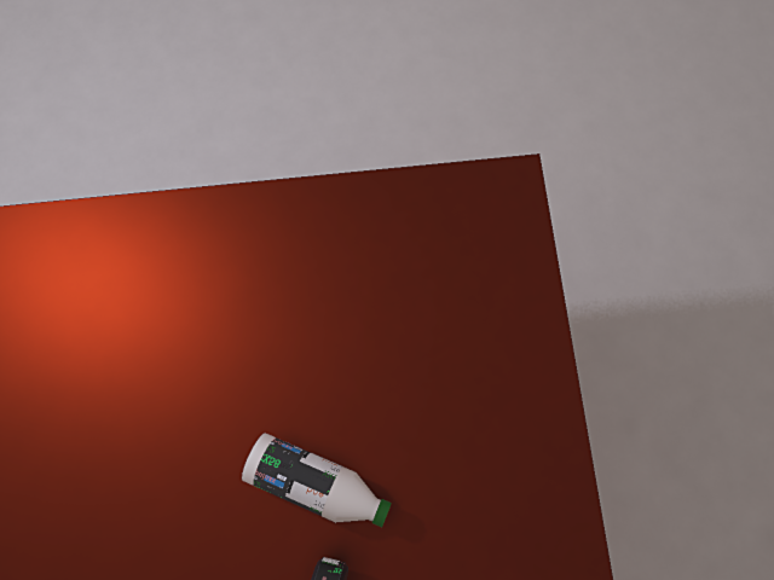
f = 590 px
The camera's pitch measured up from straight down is 16°.
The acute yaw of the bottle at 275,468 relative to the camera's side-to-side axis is 22°.
